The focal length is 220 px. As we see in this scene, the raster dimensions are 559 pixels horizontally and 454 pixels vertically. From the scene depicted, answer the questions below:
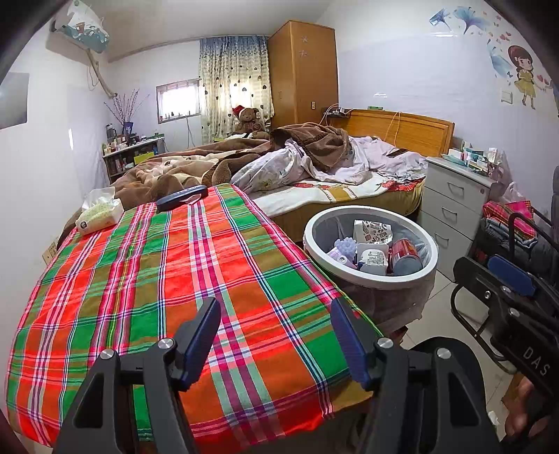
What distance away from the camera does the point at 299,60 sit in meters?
1.626

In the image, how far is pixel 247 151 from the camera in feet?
3.801

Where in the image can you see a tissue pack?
[100, 215]

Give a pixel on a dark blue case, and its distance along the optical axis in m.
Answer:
(182,198), 0.512 m

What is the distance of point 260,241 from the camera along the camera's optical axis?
347mm

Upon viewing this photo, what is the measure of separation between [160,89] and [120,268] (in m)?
2.856

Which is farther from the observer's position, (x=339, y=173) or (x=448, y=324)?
(x=339, y=173)

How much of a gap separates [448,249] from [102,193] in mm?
1474

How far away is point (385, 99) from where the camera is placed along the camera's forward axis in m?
1.373

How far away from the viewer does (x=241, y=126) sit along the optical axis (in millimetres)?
2461

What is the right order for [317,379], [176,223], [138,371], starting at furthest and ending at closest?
[176,223] > [317,379] > [138,371]

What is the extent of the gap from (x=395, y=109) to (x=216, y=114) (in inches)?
82.11

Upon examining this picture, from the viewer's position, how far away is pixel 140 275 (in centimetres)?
28.2

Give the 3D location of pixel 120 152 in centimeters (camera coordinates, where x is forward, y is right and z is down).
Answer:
(183.3, -182.6, -107.4)

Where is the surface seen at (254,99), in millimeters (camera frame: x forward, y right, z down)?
(2360, -300, -1915)

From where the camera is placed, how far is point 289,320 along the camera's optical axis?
0.219 m

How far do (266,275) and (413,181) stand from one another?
111.5cm

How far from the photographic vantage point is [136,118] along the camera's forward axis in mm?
1942
